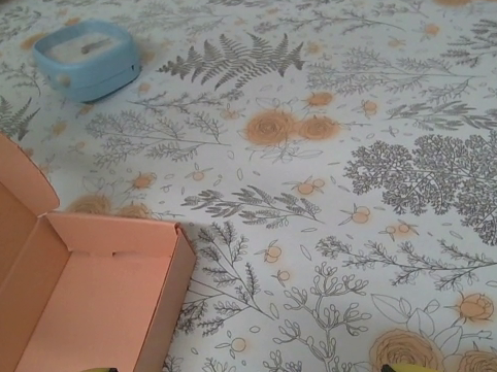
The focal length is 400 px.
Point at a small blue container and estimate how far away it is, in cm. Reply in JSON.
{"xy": [89, 59], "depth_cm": 38.2}
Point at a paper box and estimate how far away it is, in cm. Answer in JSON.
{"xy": [33, 294], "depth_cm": 26.1}
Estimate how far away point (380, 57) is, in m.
0.39
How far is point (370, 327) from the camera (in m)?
0.24
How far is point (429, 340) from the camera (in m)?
0.23
